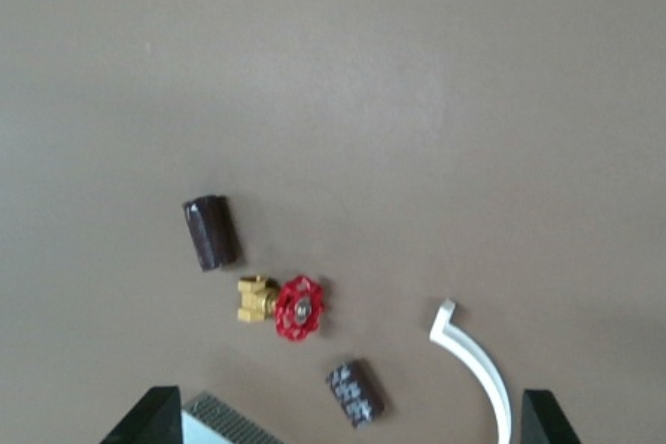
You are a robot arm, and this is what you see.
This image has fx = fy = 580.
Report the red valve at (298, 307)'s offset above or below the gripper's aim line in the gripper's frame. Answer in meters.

In the gripper frame, the vertical correction needed to align with the red valve at (298, 307) is 0.044 meters down.

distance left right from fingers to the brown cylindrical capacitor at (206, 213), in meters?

Just about 0.142 meters to the left.

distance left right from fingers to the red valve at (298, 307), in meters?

Just about 0.059 meters to the left.

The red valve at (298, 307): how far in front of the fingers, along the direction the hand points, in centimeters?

Still 27.9 centimeters.

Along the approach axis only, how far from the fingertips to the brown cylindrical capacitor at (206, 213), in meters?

The brown cylindrical capacitor at (206, 213) is 0.321 meters ahead.

